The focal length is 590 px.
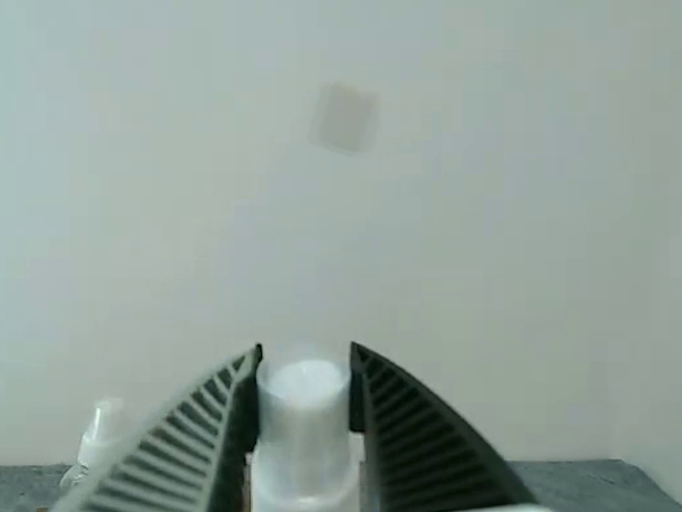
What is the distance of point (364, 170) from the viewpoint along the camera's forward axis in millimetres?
577

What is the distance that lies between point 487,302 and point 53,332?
1.461 feet

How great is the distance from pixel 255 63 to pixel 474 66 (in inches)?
8.35

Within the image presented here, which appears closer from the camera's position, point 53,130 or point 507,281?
point 53,130

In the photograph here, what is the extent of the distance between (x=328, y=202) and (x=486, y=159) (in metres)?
0.173

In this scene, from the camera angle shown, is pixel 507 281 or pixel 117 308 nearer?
pixel 117 308

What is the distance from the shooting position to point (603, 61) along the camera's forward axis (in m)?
0.603

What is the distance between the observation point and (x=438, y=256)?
2.029 feet

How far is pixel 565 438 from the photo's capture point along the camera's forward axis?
768 millimetres

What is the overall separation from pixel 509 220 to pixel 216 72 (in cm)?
34.1

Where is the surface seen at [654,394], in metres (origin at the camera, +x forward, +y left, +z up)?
(0.760, -0.404, -0.178)

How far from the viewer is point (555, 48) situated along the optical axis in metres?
0.581

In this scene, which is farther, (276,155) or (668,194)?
(668,194)

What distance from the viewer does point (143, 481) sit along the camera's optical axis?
85mm

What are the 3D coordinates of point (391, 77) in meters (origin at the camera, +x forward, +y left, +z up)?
(0.553, -0.048, 0.168)

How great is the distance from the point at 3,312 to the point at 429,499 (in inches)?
20.56

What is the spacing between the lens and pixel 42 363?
0.535 metres

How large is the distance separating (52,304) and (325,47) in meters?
0.333

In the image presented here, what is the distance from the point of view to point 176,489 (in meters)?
0.084

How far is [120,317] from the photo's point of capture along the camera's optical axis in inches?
21.05

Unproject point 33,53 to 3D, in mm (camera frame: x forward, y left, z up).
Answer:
(461, 241, 158)
